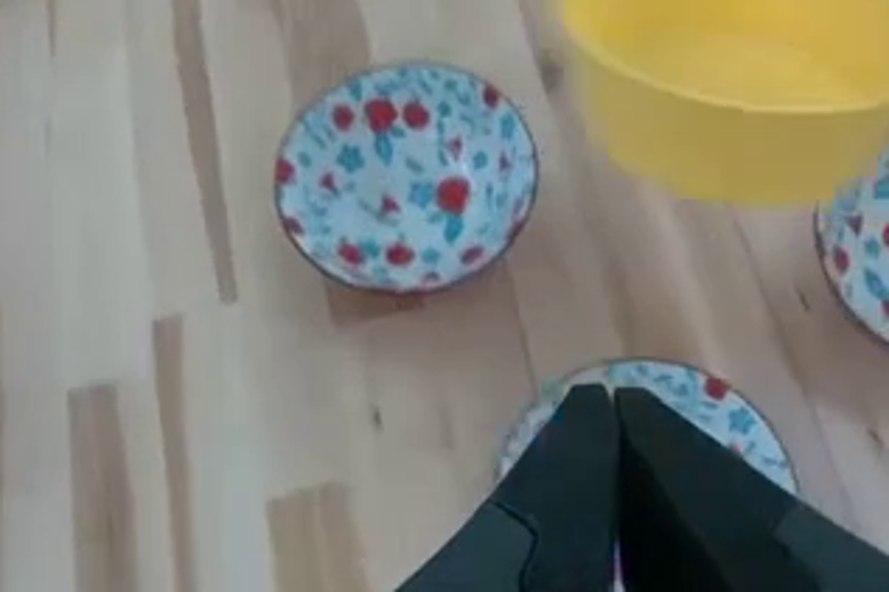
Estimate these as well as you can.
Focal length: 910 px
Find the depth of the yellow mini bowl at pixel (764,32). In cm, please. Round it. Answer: 31
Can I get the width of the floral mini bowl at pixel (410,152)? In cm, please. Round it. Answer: 12
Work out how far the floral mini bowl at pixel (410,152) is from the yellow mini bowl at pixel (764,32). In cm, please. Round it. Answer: 21
